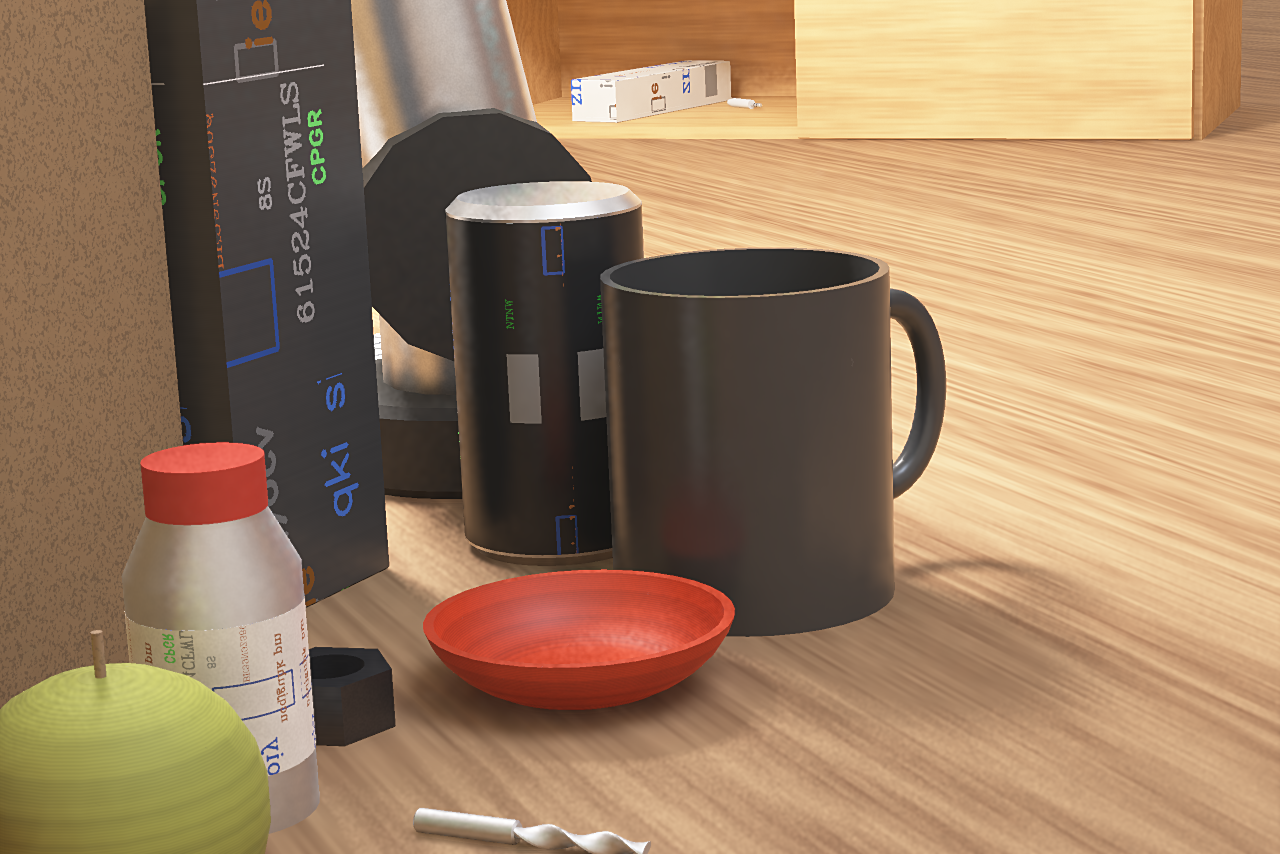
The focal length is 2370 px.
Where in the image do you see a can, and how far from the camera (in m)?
(535, 363), 0.778 m

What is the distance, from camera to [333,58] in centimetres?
75.3

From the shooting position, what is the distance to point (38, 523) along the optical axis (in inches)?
25.74

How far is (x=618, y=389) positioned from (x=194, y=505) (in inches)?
7.41

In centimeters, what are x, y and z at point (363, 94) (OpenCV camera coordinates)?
(-10.2, -12.3, 87.9)

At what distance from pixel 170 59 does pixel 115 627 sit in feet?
0.55

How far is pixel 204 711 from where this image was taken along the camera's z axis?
51.1cm

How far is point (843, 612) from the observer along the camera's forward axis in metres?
0.72

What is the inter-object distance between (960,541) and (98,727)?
0.38m

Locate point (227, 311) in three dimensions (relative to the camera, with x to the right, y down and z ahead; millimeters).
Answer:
(-124, -35, 716)

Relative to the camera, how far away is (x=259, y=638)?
57.5 cm

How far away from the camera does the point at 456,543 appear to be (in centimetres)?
83.0

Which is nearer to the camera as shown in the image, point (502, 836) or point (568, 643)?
point (502, 836)

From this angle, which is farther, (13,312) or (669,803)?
(13,312)

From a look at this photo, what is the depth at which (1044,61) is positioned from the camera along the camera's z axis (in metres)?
1.85

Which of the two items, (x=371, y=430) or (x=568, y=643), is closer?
(x=568, y=643)

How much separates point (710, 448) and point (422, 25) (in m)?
0.24

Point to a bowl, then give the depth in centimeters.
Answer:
[579, 634], 70.8 centimeters

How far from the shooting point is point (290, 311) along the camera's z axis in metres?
0.74
